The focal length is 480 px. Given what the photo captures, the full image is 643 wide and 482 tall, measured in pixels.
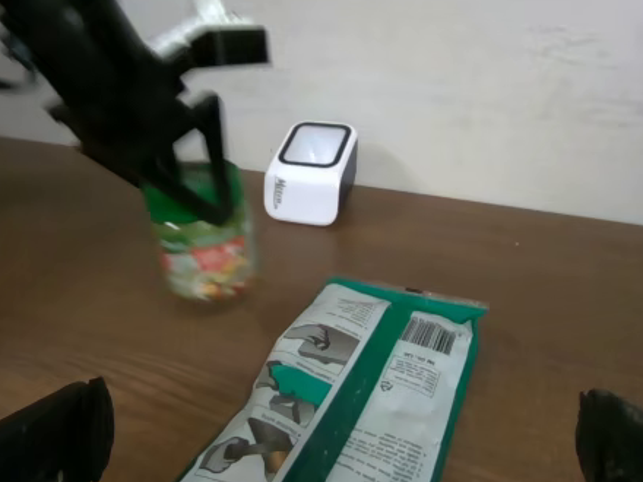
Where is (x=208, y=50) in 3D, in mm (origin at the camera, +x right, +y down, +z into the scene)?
(-70, -118, 294)

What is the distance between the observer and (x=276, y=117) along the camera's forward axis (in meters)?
0.664

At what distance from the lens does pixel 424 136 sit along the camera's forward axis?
59.7cm

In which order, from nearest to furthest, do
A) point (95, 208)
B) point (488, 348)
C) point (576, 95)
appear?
point (488, 348)
point (576, 95)
point (95, 208)

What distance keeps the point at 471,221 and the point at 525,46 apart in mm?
201

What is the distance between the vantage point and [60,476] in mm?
85

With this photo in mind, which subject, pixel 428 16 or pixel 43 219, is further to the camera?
pixel 43 219

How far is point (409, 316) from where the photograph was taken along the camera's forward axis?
37.2 centimetres

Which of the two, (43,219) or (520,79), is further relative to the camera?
(43,219)

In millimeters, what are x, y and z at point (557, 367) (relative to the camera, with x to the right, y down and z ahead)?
(175, 94, 346)

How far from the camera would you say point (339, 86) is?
61.0 cm

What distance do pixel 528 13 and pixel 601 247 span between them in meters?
0.262

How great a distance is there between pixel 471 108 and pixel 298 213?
0.241 m

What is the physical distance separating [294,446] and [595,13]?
0.498 metres

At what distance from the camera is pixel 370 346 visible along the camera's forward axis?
34.0cm

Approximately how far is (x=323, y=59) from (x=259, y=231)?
0.239 m

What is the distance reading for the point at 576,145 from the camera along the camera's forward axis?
53.3cm

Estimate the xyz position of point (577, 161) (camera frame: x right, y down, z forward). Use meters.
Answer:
(0.298, -0.092, 0.540)

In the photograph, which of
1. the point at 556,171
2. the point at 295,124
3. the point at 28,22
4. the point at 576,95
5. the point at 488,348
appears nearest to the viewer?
the point at 28,22

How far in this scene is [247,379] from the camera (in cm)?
34.2

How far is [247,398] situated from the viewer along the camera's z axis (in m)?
0.326

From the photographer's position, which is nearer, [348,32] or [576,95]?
[576,95]

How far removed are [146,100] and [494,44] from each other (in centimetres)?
41.7
